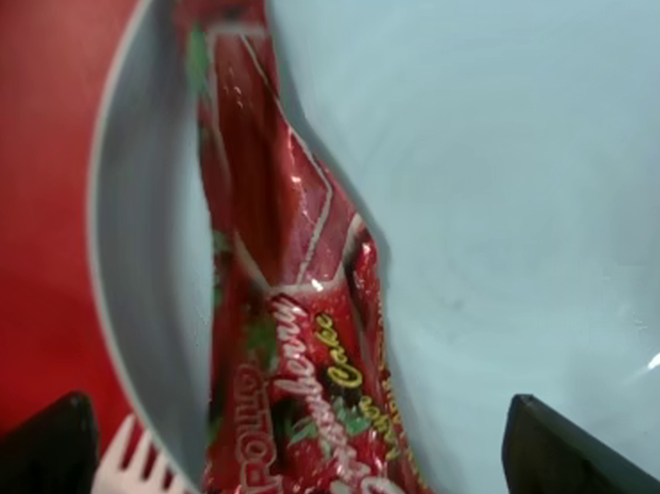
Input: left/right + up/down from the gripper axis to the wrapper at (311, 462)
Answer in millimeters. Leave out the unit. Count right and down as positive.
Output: (3, 32)
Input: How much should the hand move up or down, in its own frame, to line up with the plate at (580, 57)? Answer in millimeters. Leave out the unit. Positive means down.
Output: -49
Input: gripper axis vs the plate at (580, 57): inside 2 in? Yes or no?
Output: no
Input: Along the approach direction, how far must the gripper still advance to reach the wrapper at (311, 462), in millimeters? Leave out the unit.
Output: 20
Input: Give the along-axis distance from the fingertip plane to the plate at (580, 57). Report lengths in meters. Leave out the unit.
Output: 0.055
